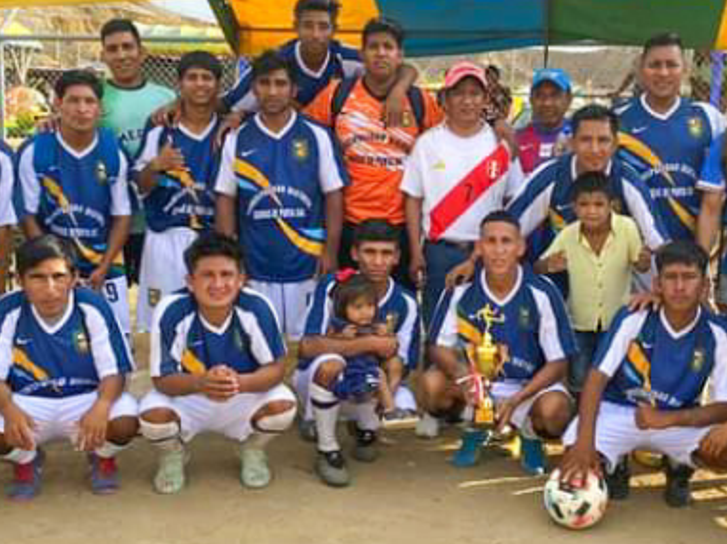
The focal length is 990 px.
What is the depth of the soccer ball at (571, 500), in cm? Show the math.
Endpoints: (542, 500), (608, 500)
True size ≈ 26.6 cm
Size in the image = 608 − 542 = 66 px
Depth = focal length × true size ÷ size in the image = 990 × 26.6 ÷ 66 = 399.0 cm
